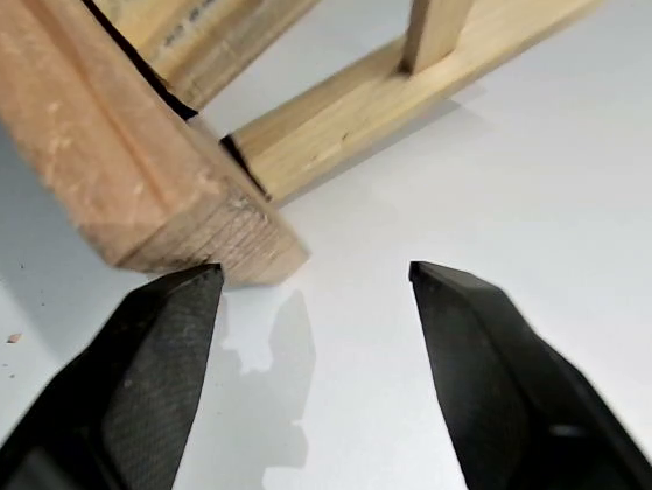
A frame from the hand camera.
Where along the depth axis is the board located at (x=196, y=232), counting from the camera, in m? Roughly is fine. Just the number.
0.09

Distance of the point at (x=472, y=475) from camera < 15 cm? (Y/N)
Y.

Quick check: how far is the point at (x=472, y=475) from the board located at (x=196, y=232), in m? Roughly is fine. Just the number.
0.08

